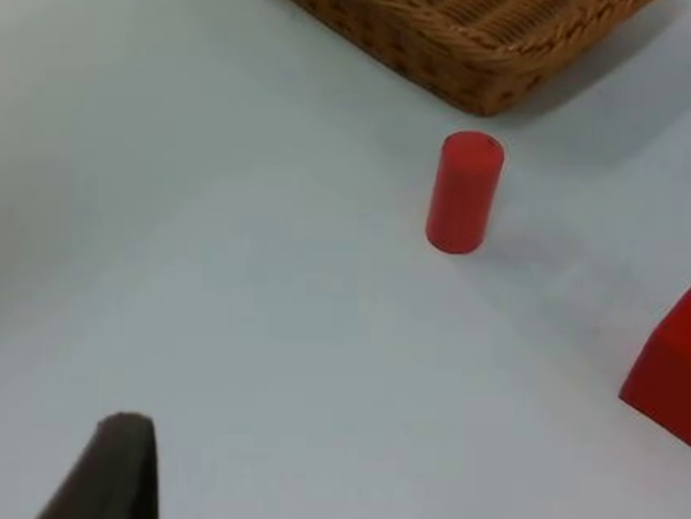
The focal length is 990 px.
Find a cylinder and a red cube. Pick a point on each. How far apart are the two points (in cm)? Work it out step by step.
Cylinder: pixel (470, 155), depth ~ 46.1 cm
Red cube: pixel (673, 386), depth ~ 41.5 cm
Gap across the image ~ 12.2 cm
Depth gap = 46.1 - 41.5 = 4.6 cm
Total distance = sqrt(gap across the image**2 + depth gap**2) = sqrt(12.2**2 + 4.6**2) = 13.0 cm
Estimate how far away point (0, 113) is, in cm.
57.7
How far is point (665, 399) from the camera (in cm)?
42.3
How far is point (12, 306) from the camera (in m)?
0.48
